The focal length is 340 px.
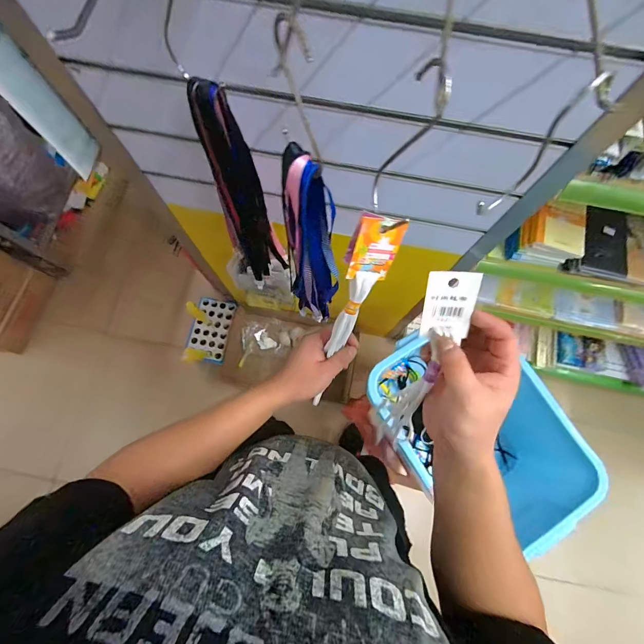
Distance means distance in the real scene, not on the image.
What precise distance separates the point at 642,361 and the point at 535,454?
775 mm

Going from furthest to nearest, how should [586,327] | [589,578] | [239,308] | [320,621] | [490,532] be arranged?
[589,578] → [239,308] → [586,327] → [490,532] → [320,621]

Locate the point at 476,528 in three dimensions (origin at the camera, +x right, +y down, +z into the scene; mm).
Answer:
(145, 194, 316)

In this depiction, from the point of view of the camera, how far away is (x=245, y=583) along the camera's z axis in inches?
8.58

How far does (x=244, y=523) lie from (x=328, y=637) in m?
0.10

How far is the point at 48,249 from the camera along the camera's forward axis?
1.49 m

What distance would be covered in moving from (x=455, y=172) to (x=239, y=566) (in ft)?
1.78

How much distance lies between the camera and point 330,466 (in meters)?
0.41

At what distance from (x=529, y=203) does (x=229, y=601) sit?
1.932 feet

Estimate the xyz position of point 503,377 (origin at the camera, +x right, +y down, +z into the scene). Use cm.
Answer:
(15.2, 4.6, 28.1)

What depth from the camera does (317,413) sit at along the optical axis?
1.38 metres

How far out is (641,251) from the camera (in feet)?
2.30

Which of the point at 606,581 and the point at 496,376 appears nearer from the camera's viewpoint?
the point at 496,376

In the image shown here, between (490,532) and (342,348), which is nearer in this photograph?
(490,532)

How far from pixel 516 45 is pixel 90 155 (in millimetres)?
631

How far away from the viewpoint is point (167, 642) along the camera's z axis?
0.558 ft

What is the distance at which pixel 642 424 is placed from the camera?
1448 millimetres

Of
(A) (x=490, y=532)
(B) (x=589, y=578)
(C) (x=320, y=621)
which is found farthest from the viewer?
(B) (x=589, y=578)

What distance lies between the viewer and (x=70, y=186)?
1458mm

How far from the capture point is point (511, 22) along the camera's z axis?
0.29 metres

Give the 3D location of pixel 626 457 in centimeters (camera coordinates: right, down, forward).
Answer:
(135.0, 59.9, 148.7)

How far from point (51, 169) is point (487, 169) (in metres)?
1.62

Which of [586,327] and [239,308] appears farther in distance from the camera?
[239,308]
